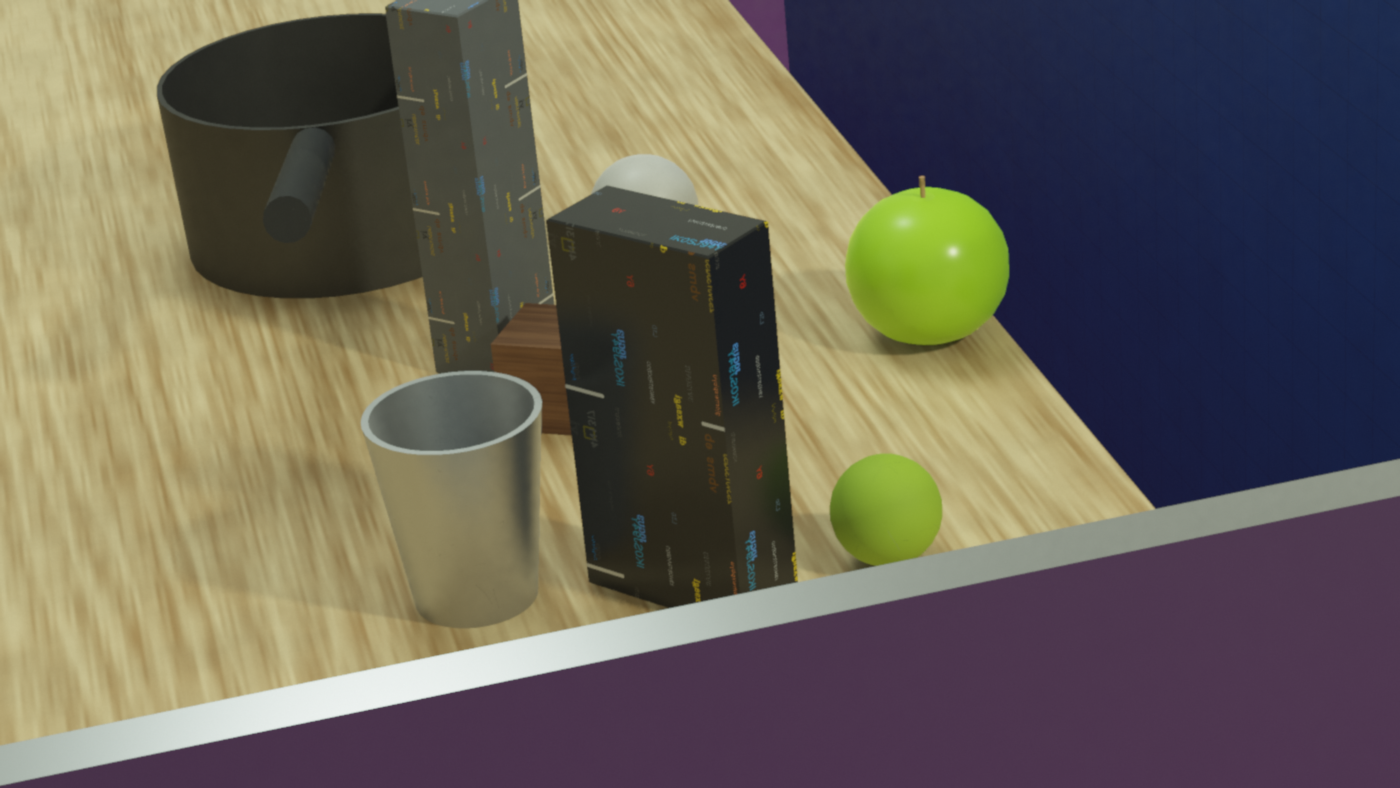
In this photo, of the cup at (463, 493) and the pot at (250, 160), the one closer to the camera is the cup.
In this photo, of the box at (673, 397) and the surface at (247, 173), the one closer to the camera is the box at (673, 397).
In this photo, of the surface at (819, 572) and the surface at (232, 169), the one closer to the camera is the surface at (819, 572).
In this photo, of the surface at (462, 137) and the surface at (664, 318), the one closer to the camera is the surface at (664, 318).
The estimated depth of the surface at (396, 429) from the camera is 1.27m.
